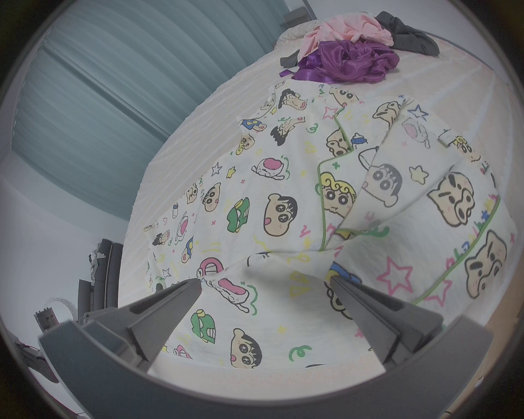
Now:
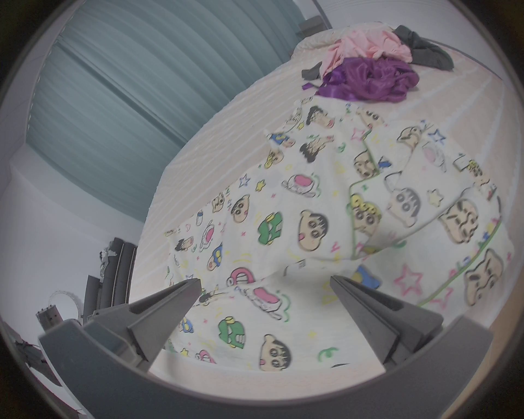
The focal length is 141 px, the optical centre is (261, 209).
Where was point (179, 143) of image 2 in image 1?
[163, 139]
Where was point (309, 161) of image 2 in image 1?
[279, 144]
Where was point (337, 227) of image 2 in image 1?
[306, 209]
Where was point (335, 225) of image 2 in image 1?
[304, 207]
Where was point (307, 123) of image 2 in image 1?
[279, 107]
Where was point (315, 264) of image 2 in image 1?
[282, 251]
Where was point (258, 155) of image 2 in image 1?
[232, 143]
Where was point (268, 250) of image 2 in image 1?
[236, 238]
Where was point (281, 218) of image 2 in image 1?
[248, 203]
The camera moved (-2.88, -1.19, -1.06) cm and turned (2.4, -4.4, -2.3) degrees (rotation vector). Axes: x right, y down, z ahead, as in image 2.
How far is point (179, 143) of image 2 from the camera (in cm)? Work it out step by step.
Same point in image 1: (163, 139)
Lens distortion: too large to triangulate
Estimated depth ≈ 130.7 cm
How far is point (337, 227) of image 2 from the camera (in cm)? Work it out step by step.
Same point in image 1: (306, 209)
Lens distortion: too large to triangulate
Estimated depth ≈ 14.4 cm
